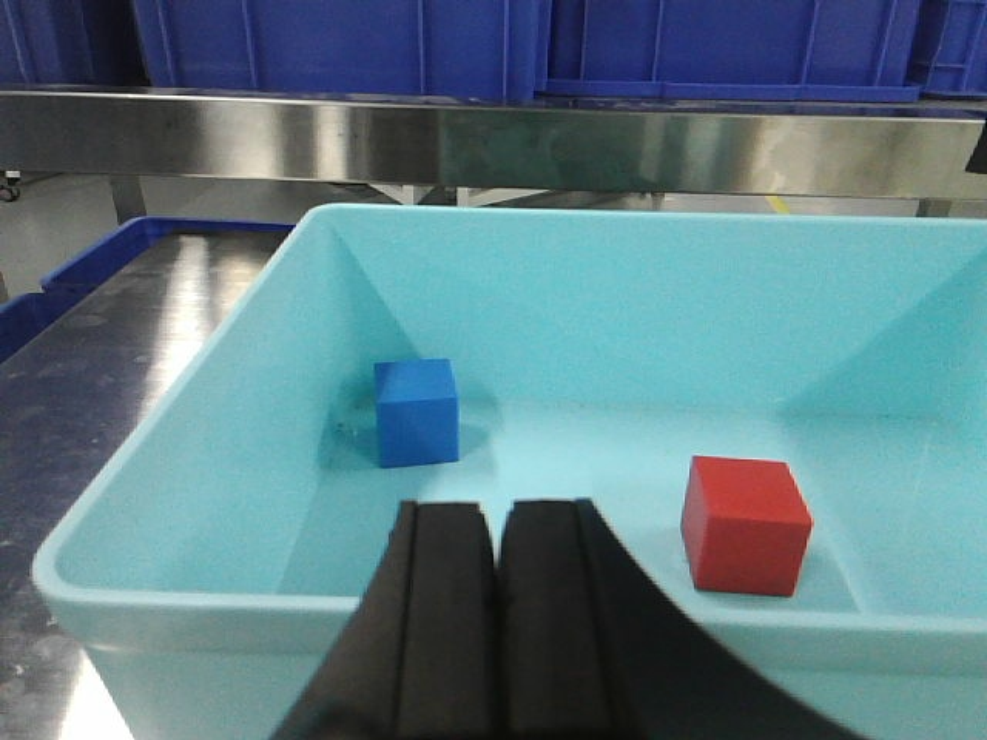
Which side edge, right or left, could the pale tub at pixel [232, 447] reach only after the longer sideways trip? Right
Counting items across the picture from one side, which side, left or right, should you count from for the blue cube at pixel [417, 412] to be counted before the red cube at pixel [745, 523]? Left
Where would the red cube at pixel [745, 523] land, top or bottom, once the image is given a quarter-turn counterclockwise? Top
